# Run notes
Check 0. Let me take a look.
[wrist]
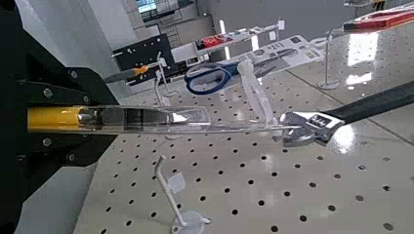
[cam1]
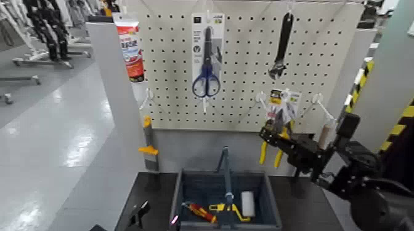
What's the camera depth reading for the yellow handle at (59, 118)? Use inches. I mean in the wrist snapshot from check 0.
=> Around 3.5 inches.
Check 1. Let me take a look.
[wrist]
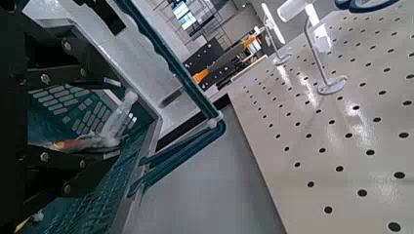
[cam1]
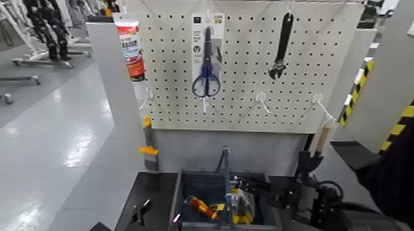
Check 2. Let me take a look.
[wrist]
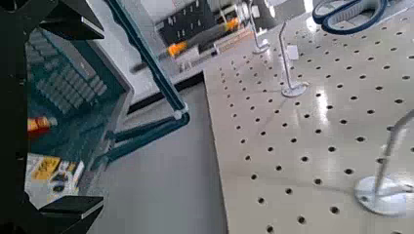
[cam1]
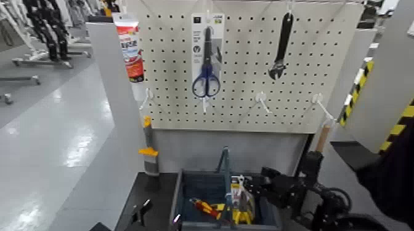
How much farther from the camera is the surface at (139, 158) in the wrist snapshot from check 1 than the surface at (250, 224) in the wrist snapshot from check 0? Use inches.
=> 2.8 inches.
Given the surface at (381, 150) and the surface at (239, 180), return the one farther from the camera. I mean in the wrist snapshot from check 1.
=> The surface at (239, 180).
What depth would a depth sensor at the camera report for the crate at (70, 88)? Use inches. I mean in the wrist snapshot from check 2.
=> Around 13.8 inches.
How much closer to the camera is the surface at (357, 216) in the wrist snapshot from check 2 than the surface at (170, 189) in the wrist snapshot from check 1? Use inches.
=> 8.9 inches.
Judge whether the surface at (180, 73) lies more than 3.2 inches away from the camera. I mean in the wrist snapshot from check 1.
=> Yes.
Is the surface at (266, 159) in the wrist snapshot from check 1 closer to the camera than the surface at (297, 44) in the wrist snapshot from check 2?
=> Yes.
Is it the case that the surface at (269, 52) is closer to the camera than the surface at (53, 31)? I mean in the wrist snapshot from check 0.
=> Yes.
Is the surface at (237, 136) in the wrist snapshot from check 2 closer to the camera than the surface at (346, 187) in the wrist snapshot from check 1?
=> No.
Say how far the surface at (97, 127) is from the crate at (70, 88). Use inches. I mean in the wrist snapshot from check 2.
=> Around 4.2 inches.
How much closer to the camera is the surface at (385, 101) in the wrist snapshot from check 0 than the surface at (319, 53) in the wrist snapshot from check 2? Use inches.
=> 7.0 inches.
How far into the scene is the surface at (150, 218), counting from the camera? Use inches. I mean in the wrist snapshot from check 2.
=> Around 11.5 inches.
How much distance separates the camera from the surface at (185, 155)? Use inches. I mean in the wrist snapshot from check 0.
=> Around 12.1 inches.
